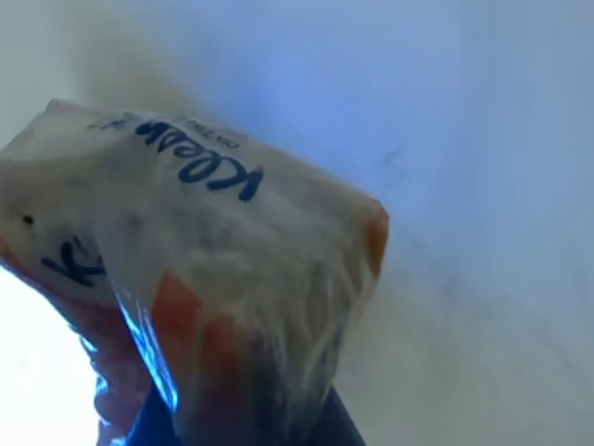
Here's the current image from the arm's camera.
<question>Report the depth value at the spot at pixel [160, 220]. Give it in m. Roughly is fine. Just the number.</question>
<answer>0.08</answer>
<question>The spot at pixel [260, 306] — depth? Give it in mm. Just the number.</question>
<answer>72</answer>
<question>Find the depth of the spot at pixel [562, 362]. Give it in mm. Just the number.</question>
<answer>224</answer>
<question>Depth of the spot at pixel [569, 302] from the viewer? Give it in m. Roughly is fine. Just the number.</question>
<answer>0.20</answer>
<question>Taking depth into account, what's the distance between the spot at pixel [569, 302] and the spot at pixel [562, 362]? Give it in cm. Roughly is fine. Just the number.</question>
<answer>3</answer>
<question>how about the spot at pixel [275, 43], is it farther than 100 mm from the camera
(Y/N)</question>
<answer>Y.</answer>
